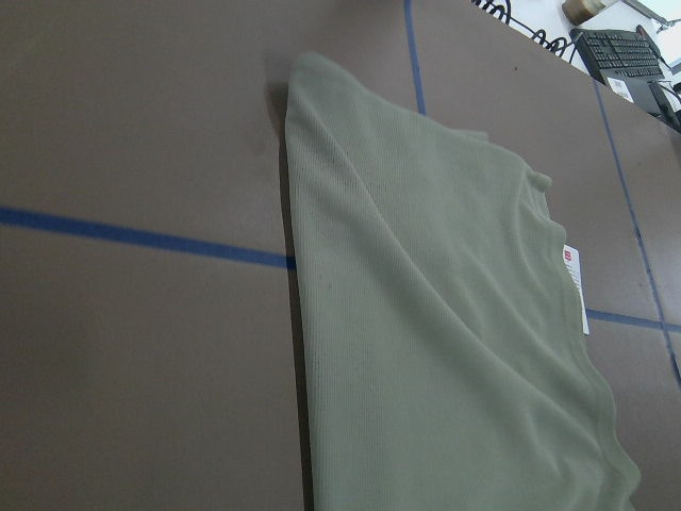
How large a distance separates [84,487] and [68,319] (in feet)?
0.263

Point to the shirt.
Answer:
[447,320]

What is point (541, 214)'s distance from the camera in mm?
543

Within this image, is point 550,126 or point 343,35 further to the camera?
point 550,126

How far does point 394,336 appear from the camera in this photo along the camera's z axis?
0.363m

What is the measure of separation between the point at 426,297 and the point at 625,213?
44.2cm

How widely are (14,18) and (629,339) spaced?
25.17 inches

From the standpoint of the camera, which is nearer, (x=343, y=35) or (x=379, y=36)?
(x=343, y=35)

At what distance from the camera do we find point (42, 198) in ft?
0.857

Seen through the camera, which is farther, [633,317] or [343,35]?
[633,317]

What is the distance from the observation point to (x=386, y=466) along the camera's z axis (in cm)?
32.4

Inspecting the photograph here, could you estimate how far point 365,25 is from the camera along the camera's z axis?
1.571ft

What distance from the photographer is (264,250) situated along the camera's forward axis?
327 mm

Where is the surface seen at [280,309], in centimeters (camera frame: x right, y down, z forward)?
(-3.9, 3.3, 32.0)

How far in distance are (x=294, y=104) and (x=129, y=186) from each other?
0.493ft

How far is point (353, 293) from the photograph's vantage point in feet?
1.156

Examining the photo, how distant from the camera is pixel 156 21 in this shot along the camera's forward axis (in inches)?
13.41

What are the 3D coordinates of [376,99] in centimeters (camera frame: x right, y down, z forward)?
(3.1, -14.2, 44.3)
